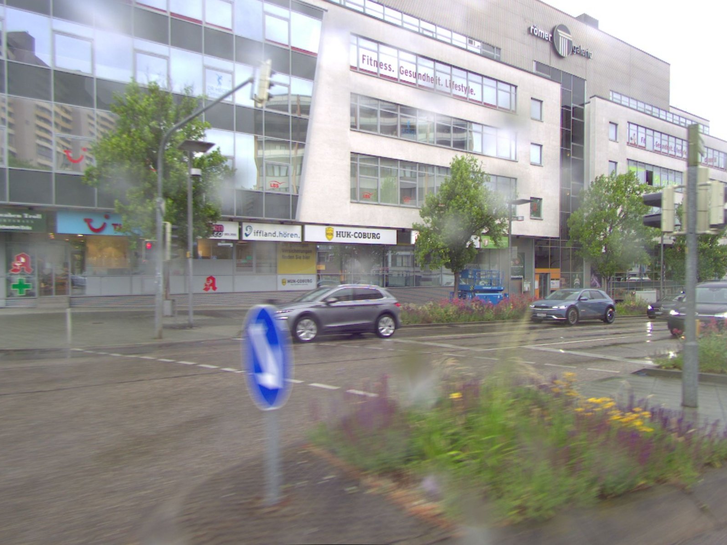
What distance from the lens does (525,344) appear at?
12.3 ft

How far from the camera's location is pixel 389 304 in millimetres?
13950

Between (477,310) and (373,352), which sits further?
(477,310)

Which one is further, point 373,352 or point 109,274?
point 109,274

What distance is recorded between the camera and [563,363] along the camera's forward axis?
29.2 feet

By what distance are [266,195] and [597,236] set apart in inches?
1105

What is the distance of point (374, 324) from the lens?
13588mm

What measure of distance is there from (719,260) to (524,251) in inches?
868

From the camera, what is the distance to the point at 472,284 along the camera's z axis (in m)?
28.3

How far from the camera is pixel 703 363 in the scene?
777 cm

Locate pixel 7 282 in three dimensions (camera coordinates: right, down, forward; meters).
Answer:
(-16.05, 0.42, 19.37)

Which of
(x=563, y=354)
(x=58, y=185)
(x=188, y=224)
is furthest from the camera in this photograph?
(x=58, y=185)

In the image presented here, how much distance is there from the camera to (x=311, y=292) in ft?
8.19

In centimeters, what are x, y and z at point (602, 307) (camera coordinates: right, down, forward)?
(1112, 157, 2144)

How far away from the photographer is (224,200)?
2294 cm

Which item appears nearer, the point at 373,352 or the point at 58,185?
the point at 373,352

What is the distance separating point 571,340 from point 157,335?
1211 centimetres

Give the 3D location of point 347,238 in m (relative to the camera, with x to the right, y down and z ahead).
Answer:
(-1.00, -2.04, 27.60)

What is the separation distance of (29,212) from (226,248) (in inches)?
369

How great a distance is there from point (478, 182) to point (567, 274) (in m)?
20.9

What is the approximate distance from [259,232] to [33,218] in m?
10.2

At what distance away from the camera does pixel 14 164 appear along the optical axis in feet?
58.7

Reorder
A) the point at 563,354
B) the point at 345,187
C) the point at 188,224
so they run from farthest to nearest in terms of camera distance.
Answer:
1. the point at 345,187
2. the point at 188,224
3. the point at 563,354
